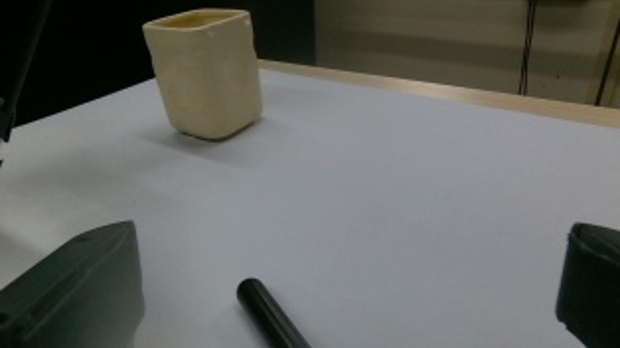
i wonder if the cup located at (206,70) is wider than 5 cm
Yes
